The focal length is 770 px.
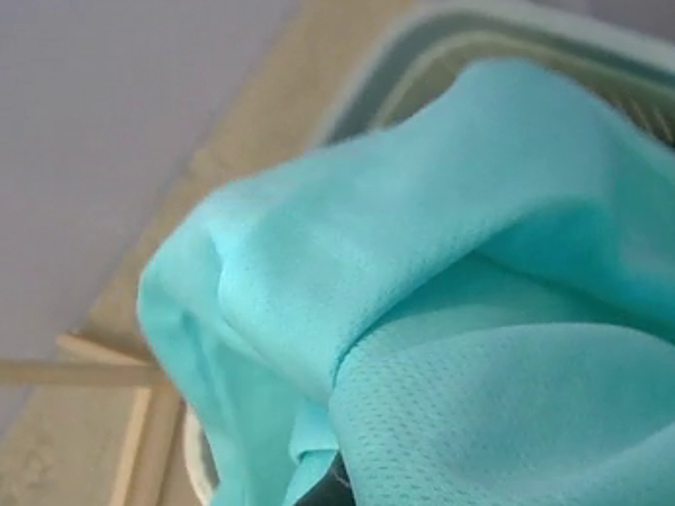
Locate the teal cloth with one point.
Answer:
(553, 357)

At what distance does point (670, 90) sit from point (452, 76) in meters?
0.102

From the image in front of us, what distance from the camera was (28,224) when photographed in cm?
61.9

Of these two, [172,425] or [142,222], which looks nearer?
[172,425]

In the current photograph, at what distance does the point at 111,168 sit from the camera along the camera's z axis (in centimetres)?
63.1

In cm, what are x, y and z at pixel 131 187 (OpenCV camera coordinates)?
(-16.8, -5.2, 65.6)

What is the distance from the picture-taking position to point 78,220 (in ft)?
2.118

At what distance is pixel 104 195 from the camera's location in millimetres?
644

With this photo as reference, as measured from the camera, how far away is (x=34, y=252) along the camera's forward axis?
0.640 meters

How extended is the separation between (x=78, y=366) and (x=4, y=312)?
0.166 meters

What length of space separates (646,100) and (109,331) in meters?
0.511

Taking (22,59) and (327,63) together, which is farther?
(327,63)

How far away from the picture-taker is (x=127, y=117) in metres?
0.609

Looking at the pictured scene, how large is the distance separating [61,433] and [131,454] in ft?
0.454

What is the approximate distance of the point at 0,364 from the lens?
18.97 inches

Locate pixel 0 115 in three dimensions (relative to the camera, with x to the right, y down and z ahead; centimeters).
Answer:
(-22.6, -9.1, 55.0)

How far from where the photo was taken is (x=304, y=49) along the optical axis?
2.053 ft

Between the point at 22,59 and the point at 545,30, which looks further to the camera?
the point at 22,59
